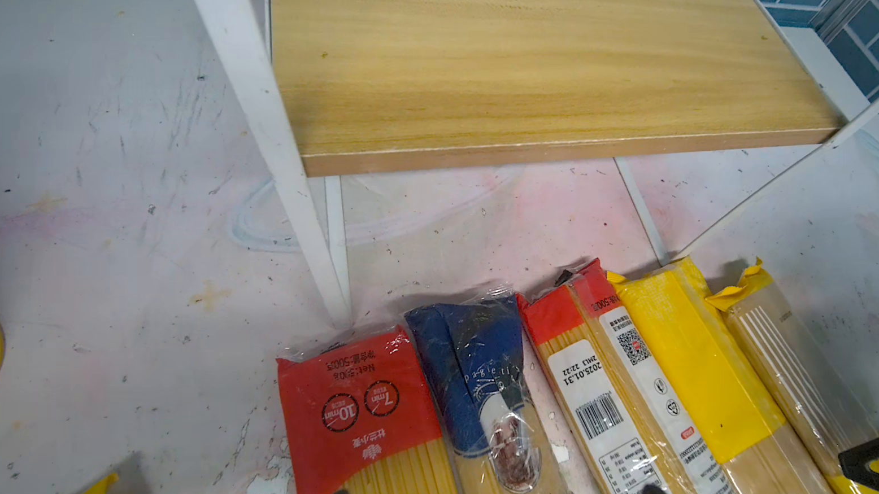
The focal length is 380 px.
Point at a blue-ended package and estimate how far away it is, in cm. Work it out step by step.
Location: (468, 339)
Edge pixels: (455, 466), (546, 438)
Size in the image = √((546 - 455)² + (466 - 438)²) = 95 px
Actual size ≈ 5.9 cm
Depth = focal length · actual size / size in the image = 380 · 5.9 / 95 = 23.6 cm
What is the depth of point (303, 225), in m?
0.17
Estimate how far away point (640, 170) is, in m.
0.40
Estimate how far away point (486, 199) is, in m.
0.34
